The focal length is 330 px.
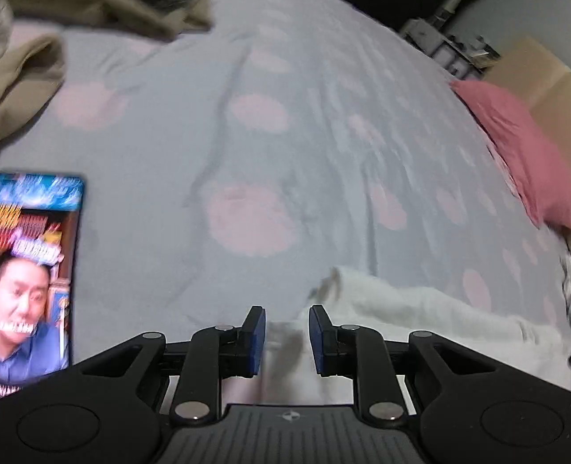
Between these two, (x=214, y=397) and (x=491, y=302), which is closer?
(x=214, y=397)

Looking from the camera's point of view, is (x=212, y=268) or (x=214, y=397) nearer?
(x=214, y=397)

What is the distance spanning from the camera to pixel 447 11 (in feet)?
6.174

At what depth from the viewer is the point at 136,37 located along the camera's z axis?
1.071 feet

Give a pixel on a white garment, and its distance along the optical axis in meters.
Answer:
(421,307), 0.246 meters

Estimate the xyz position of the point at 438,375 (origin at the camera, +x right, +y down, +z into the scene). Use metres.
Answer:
(0.036, 0.034, 0.067)

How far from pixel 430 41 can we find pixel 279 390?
2025mm

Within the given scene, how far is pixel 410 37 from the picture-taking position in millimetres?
1810

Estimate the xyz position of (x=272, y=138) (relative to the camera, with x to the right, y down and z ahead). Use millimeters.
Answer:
(-14, -98, 336)

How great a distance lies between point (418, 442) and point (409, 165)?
0.479m

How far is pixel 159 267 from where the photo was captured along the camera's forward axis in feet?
0.674

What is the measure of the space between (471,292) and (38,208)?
45.7 cm

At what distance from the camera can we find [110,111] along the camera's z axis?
252 millimetres

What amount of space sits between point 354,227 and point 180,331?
0.641ft

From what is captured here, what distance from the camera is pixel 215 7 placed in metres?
0.500

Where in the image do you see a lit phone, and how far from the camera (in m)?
(23, 285), 0.145 m

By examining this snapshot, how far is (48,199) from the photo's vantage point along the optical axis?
17.8 cm

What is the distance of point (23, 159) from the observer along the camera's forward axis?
0.611 feet
